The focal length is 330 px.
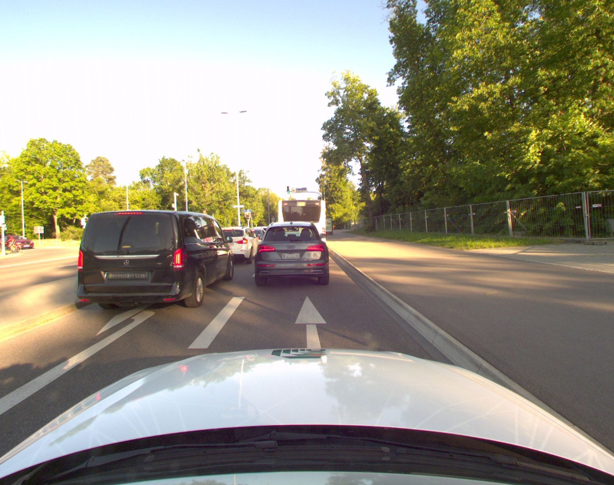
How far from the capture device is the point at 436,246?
16.4m

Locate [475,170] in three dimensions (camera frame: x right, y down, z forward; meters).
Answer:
(9.35, -4.02, 18.69)

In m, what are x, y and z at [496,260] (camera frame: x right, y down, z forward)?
(5.69, 0.51, 10.27)

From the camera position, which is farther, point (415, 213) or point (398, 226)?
point (398, 226)

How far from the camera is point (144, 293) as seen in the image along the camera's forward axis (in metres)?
5.46

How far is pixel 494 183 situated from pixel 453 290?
15.9m

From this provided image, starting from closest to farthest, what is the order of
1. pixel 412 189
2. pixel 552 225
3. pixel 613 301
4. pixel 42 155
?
pixel 613 301, pixel 552 225, pixel 412 189, pixel 42 155

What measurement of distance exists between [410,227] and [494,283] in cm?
2467

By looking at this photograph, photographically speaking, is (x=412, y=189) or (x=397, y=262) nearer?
(x=397, y=262)

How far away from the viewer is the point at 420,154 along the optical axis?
93.4 ft

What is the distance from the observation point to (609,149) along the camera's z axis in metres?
13.6

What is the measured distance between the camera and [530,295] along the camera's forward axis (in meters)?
5.88

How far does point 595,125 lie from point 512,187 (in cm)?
448

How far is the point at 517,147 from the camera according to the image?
18737 mm

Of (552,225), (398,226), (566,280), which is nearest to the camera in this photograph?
(566,280)

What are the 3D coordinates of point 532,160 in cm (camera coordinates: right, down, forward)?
(1082, -391, 1622)

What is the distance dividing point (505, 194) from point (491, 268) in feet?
34.0

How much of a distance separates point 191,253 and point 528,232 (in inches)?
646

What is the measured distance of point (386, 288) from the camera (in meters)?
7.14

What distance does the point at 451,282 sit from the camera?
7320mm

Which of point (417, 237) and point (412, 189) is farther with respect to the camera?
point (412, 189)

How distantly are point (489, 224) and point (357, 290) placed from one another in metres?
16.2

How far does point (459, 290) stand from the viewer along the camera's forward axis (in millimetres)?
6459
